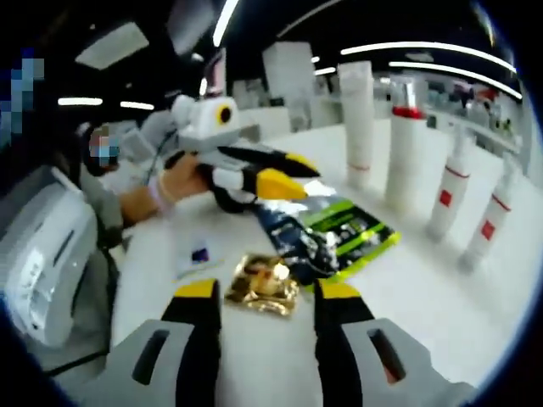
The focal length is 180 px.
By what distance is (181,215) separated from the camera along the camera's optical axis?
0.288 metres

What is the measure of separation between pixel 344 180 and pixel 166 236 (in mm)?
299

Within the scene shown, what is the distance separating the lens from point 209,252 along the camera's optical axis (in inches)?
7.93

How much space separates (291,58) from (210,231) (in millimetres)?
4704

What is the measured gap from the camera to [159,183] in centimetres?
25.2

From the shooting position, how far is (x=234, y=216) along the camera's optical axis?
0.254 m

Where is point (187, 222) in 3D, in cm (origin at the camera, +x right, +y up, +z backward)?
(-13.1, -2.9, -26.7)

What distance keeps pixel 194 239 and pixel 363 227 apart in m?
0.211

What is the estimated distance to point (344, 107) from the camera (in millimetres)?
212

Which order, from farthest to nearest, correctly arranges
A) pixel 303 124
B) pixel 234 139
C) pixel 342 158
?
pixel 303 124 > pixel 342 158 > pixel 234 139

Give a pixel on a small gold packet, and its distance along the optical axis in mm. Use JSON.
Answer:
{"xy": [262, 284], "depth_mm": 149}

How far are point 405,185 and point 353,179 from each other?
3.77 inches

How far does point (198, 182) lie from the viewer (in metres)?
0.246

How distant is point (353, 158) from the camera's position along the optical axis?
0.789 ft

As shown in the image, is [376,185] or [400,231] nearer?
[400,231]

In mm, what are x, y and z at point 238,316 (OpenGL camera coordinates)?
(-26, -95, -129)

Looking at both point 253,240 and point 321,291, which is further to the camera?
point 253,240

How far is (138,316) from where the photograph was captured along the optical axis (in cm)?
12.9
